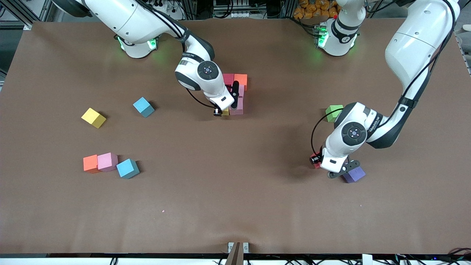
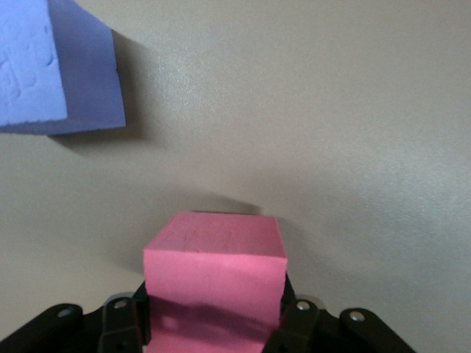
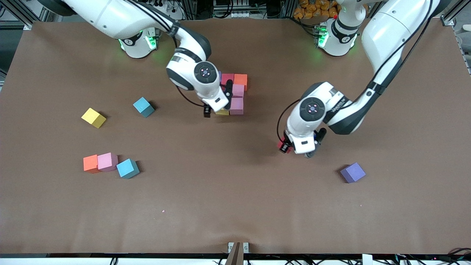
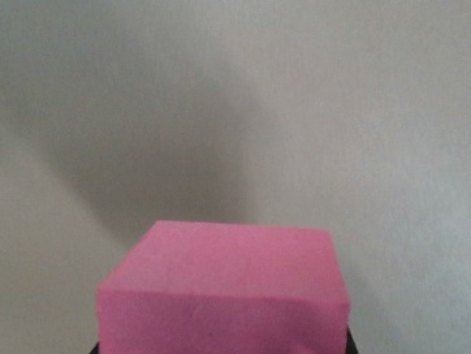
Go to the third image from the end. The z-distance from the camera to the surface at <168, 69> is 18 centimeters.
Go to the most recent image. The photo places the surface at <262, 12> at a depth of 23 centimeters.
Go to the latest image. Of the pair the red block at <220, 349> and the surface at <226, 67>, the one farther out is the surface at <226, 67>.
